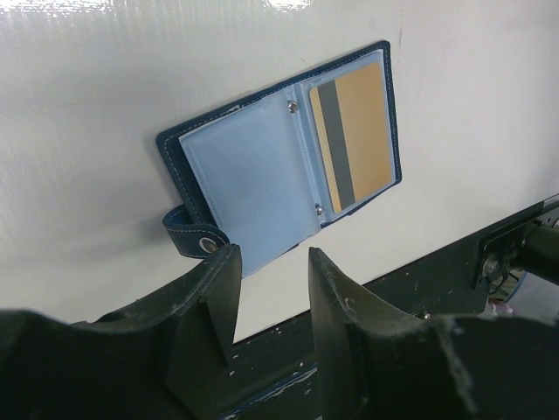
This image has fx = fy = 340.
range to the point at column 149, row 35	5.9 inches
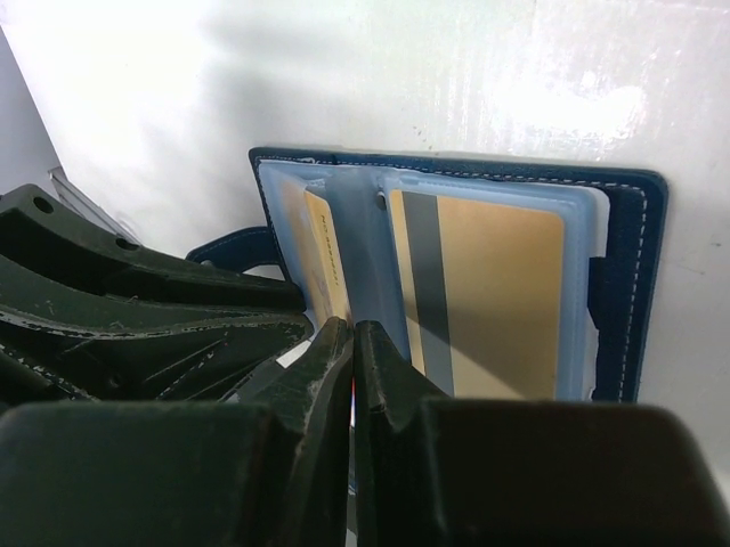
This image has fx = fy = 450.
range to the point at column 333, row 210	6.2 inches
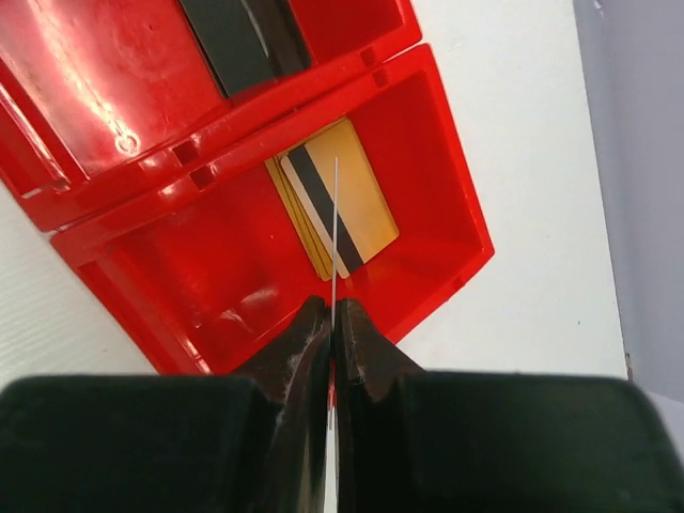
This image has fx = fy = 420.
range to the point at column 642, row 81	15.2 inches
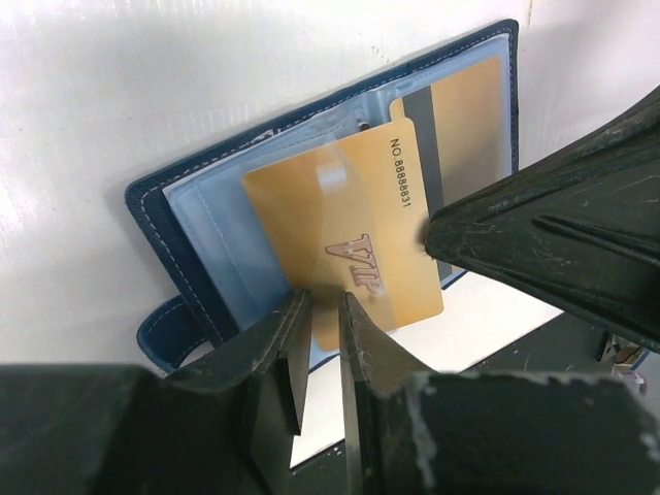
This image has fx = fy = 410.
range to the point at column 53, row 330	4.5 inches
